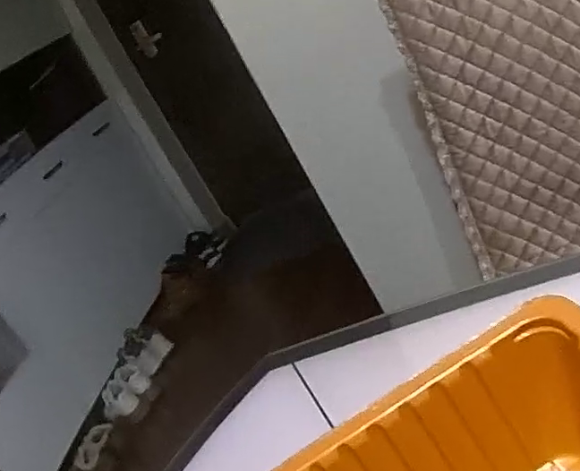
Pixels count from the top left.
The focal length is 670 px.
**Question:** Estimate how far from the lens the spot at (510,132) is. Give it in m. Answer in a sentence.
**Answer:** In camera coordinates, the spot at (510,132) has a depth of 0.94 m.

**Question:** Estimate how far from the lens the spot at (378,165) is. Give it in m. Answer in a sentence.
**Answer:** In camera coordinates, the spot at (378,165) has a depth of 1.31 m.

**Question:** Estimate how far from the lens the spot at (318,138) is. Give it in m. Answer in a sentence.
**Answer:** In camera coordinates, the spot at (318,138) has a depth of 1.31 m.

